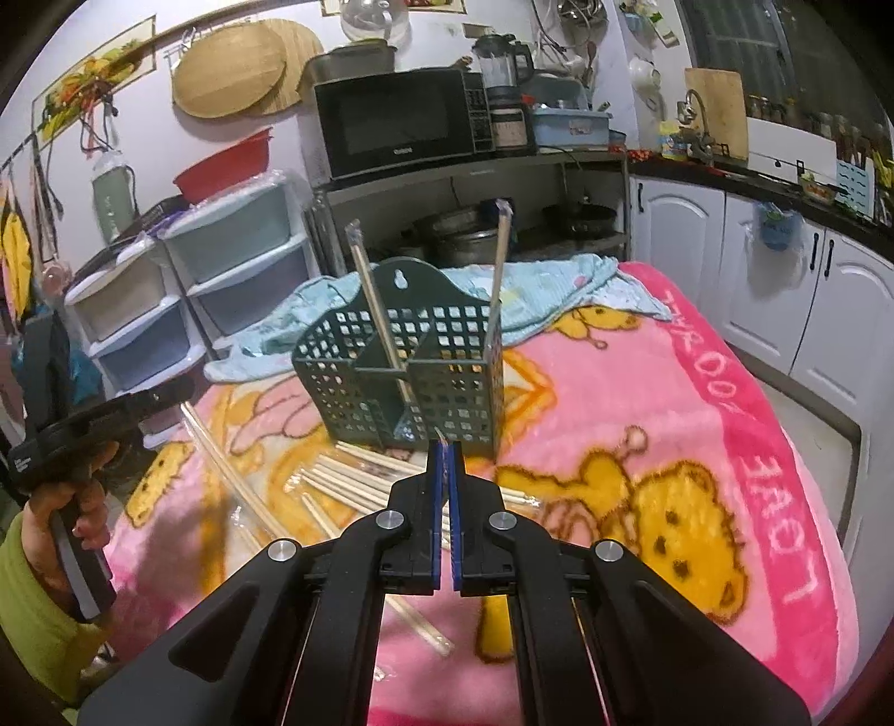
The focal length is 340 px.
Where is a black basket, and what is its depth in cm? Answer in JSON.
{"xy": [355, 396], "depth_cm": 29.2}
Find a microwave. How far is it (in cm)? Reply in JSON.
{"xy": [383, 122], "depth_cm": 65.7}
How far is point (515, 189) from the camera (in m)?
1.31
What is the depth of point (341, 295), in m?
0.59
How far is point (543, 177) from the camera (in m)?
1.35
